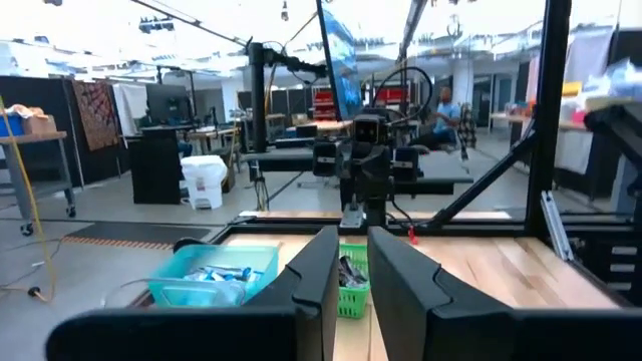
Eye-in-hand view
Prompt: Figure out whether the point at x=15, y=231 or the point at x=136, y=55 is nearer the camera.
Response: point at x=15, y=231

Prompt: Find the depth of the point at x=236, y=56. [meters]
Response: 4.95

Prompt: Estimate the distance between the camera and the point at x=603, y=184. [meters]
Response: 3.02

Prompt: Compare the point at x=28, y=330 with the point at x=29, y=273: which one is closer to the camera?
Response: point at x=28, y=330

